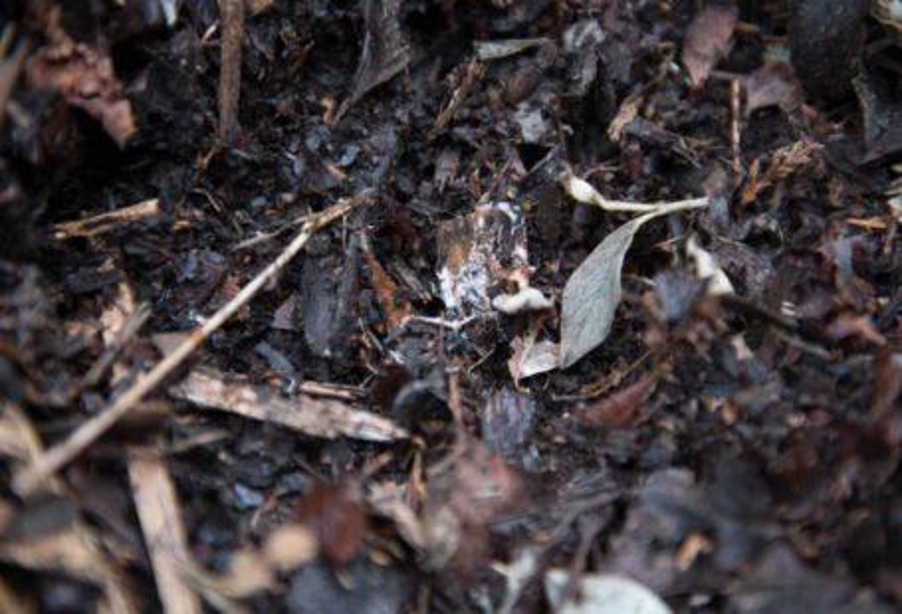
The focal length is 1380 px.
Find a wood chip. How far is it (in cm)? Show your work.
Location: (286, 409)
Endpoints: (173, 387), (407, 436)
Apparent size = √((407 − 173)² + (436 − 387)²) = 239 px
Physical size ≈ 5.4 cm
Distance = focal length × physical size / apparent size = 1380 × 5.4 / 239 = 31.2 cm
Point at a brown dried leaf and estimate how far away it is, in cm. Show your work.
Location: (82, 80)
Endpoints: (44, 46), (135, 131)
Apparent size = √((135 − 44)² + (131 − 46)²) = 125 px
Physical size ≈ 2.7 cm
Distance = focal length × physical size / apparent size = 1380 × 2.7 / 125 = 29.8 cm
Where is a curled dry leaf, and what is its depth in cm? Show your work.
Location: (601, 272)
Endpoints: (563, 367), (629, 203)
Apparent size = √((629 − 563)² + (367 − 203)²) = 177 px
Physical size ≈ 4.3 cm
Distance = focal length × physical size / apparent size = 1380 × 4.3 / 177 = 33.5 cm
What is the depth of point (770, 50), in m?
0.38
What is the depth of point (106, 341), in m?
0.30
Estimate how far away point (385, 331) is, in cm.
33.2
